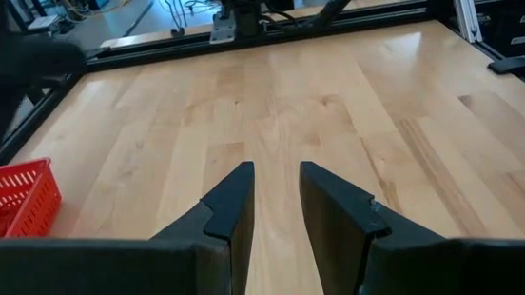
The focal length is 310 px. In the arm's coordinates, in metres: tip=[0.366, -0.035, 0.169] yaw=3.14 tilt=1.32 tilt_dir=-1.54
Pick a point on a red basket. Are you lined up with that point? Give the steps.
Red basket: pixel (1, 200)
Where the gripper would land, going straight down: below the picture
Offset right in the picture ~ -0.325 m
Offset up in the picture ~ 0.163 m
Picture right, in the arm's axes = (cos(yaw), sin(yaw)) = (cos(3.14), sin(3.14)) = (-1.000, 0.002)
Picture up, in the arm's axes = (-sin(yaw), cos(yaw)) = (-0.002, -1.000)
Move = offset right * picture right + offset up * picture up = -0.325 * (-1.000, 0.002) + 0.163 * (-0.002, -1.000) = (0.325, -0.164) m
Goal = tip + move = (0.366, -0.035) + (0.325, -0.164) = (0.691, -0.199) m
Distance to move = sqrt(0.325**2 + (-0.164)**2) = 0.364 m
Lined up (within 0.02 m)? 0.364 >= 0.02, so no
